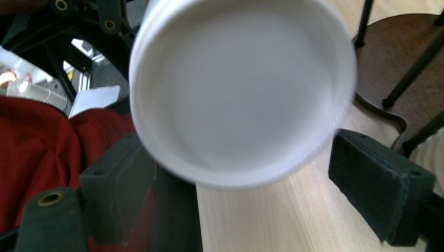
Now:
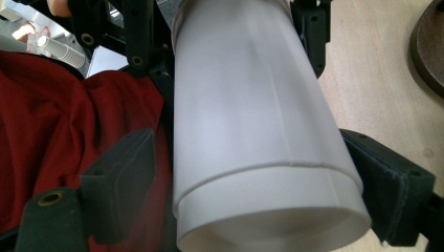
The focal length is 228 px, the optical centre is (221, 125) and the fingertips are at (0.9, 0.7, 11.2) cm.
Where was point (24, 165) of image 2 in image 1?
[8, 197]
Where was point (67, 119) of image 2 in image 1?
[53, 152]
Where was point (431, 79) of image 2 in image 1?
[368, 104]
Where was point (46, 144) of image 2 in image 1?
[31, 177]
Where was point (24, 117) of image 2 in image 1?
[10, 152]
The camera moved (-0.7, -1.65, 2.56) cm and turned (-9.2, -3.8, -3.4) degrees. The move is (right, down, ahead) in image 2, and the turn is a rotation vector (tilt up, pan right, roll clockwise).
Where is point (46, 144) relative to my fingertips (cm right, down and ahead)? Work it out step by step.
Same point in image 1: (31, 177)
Lens distortion: small
Corrected for the turn = (31, 177) rotated by (9.2, 3.8, 3.4) degrees = (57, 128)
Parallax in y = 128 − 144 = -16 px
Pixels from centre = 128 − 125 = 3 px
Depth = (focal length × move down − pixels from centre × move ahead) ÷ parallax = (228 × (-1.65) − 3 × 2.56) ÷ (-16) = (-376.2 − 7.68) ÷ (-16) = -383.88 ÷ (-16) = 24.0 cm
Right of the camera ≈ -18.6 cm
Down from the camera ≈ 2.0 cm
From the fingertips = (right, down, depth) − fingertips = (-18.6, 2.0, 24.0) − (0.9, 0.7, 11.2) = (-19.5, 1.3, 12.8) cm
Would the fingertips close on that exact spot? no
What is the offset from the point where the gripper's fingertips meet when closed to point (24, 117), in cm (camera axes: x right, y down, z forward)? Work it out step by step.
Same point in image 1: (10, 152)
Lens distortion: small, but the parallax is too slight for a reliable depth
Estimated depth ≈ 23.5 cm
Right of the camera ≈ -20.5 cm
Down from the camera ≈ -0.9 cm
From the fingertips = (right, down, depth) − fingertips = (-20.5, -0.9, 23.5) − (0.9, 0.7, 11.2) = (-21.4, -1.6, 12.3) cm
Would the fingertips close on that exact spot? no
